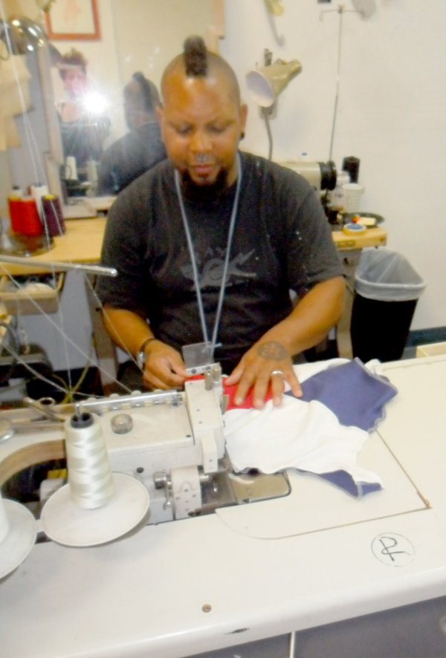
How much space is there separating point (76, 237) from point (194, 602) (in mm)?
1664

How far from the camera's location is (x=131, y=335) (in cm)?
146

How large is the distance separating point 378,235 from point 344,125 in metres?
0.62

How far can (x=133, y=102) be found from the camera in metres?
2.23

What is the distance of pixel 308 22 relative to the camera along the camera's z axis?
2258 millimetres

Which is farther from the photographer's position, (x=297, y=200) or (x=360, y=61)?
(x=360, y=61)

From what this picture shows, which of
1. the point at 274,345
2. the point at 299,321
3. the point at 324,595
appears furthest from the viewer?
the point at 299,321

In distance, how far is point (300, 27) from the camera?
7.41 feet

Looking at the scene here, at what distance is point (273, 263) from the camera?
1.49 metres

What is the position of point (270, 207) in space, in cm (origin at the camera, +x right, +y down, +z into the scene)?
(13, -33, 148)

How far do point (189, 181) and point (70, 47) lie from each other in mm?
1087

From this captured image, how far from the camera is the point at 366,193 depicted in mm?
2615

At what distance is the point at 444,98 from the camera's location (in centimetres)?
249

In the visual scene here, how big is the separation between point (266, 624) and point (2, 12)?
1.76 m

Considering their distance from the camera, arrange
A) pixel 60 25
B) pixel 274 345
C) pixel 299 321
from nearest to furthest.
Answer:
pixel 274 345 < pixel 299 321 < pixel 60 25

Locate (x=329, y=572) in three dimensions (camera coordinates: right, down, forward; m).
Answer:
(0.14, 0.31, 0.70)

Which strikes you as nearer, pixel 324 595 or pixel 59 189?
pixel 324 595

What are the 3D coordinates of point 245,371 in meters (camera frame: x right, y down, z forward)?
(0.04, 0.08, 1.07)

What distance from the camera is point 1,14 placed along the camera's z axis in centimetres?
164

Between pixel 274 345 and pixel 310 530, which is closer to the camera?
pixel 310 530

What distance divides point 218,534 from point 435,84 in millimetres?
2379

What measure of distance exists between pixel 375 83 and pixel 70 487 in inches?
90.2

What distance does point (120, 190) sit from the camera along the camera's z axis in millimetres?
2309
